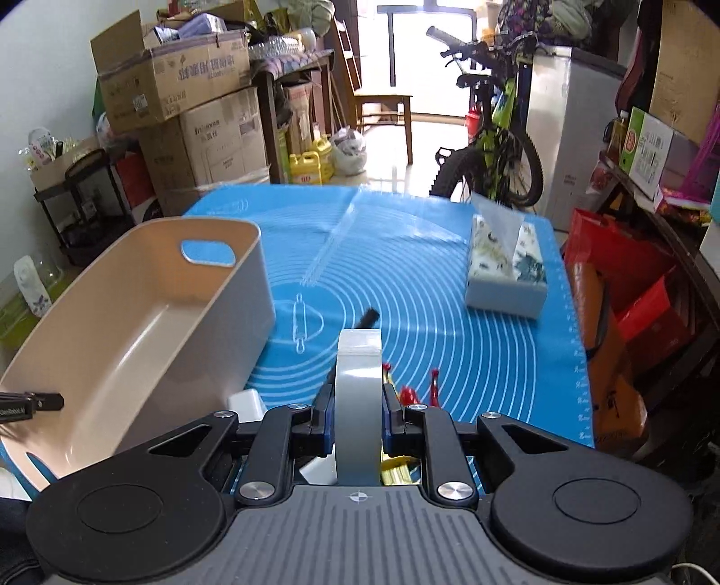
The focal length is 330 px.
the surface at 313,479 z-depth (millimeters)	212
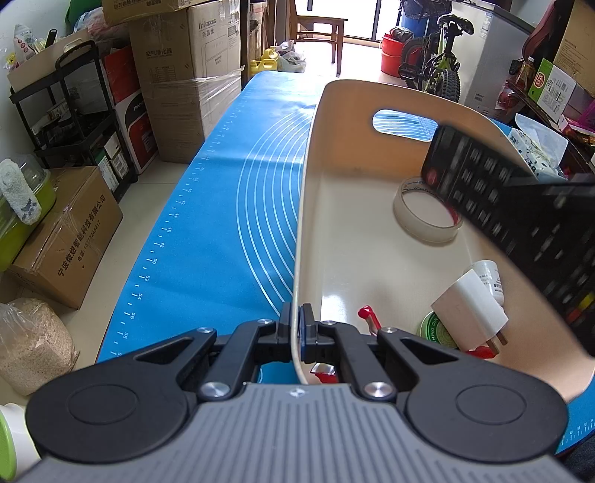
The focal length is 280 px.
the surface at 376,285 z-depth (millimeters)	237
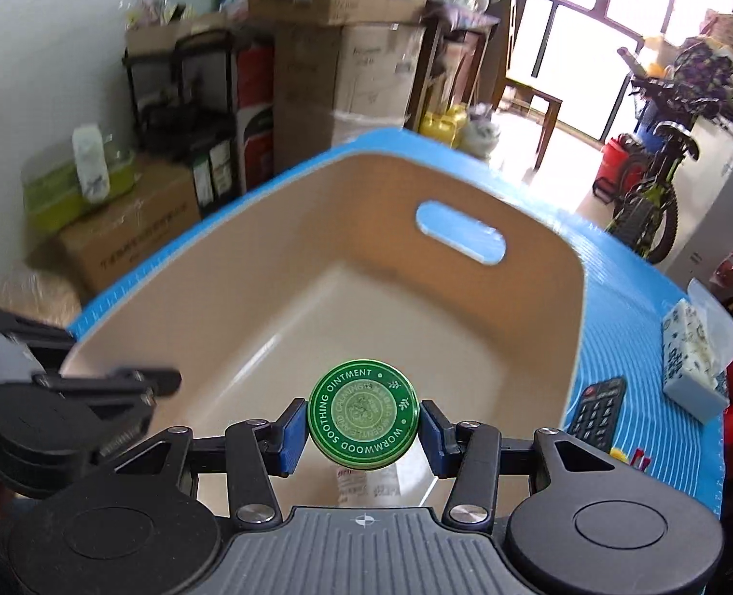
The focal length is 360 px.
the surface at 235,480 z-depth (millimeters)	64
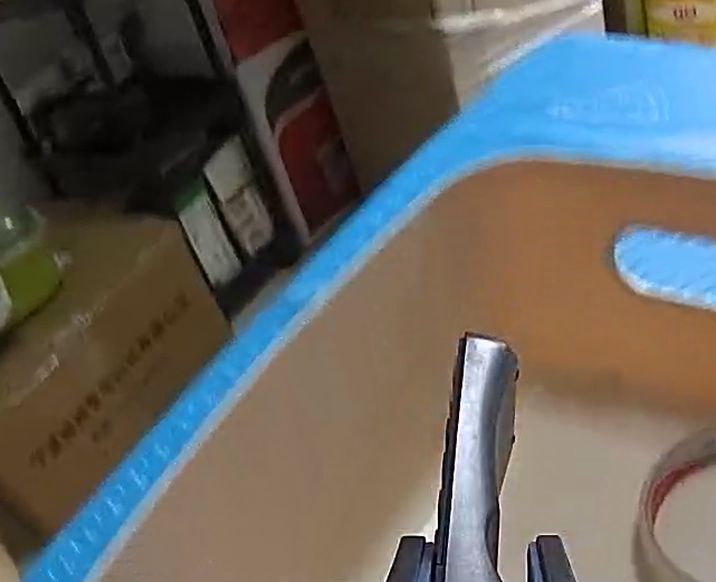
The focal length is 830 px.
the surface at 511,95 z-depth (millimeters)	597
